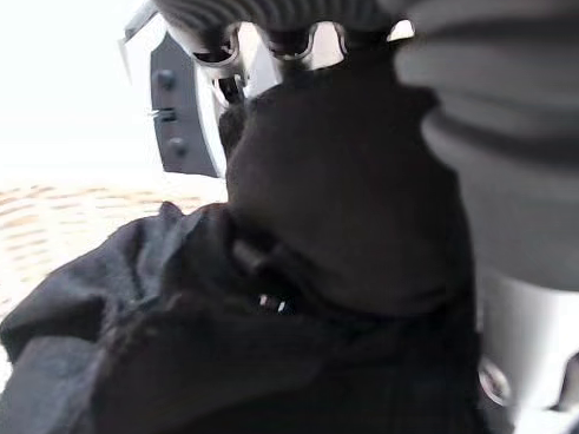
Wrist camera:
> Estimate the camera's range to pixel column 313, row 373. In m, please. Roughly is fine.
0.10 m
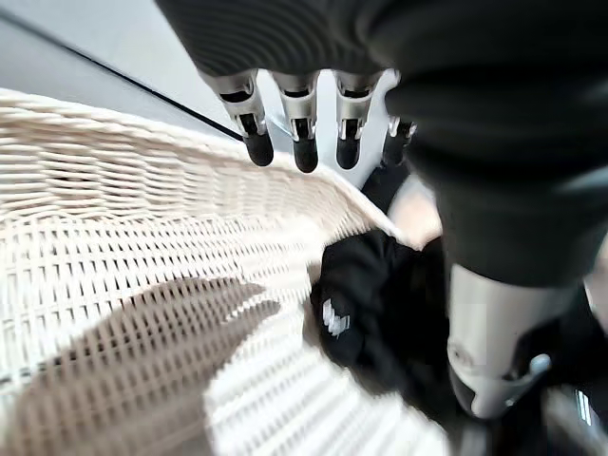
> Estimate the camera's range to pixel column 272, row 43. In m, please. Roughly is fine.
0.07 m
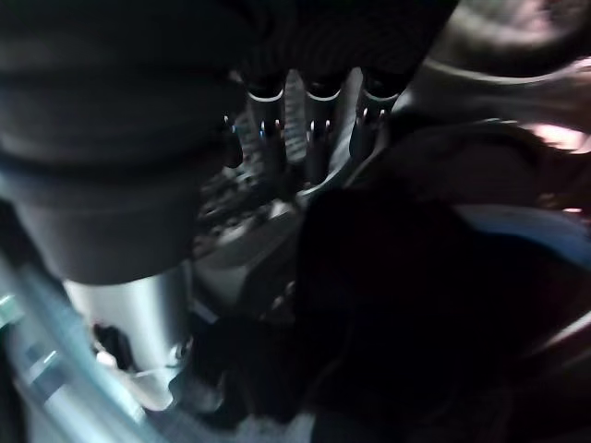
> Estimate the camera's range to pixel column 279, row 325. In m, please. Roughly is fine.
0.12 m
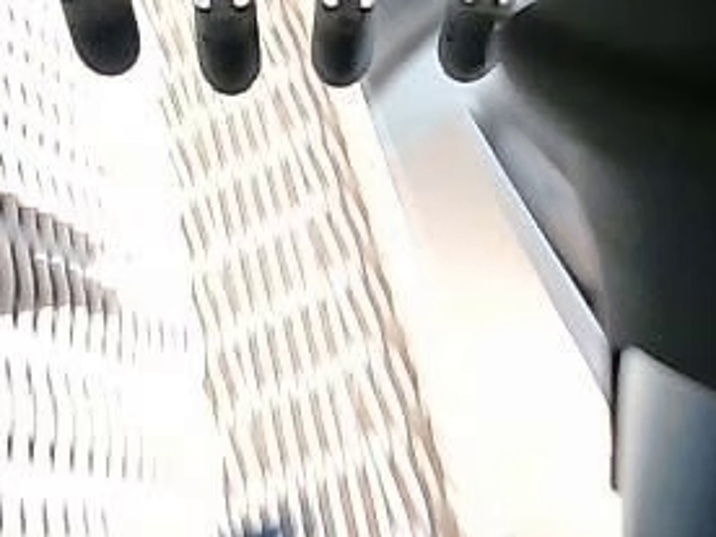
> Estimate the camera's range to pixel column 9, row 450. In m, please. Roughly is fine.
0.16 m
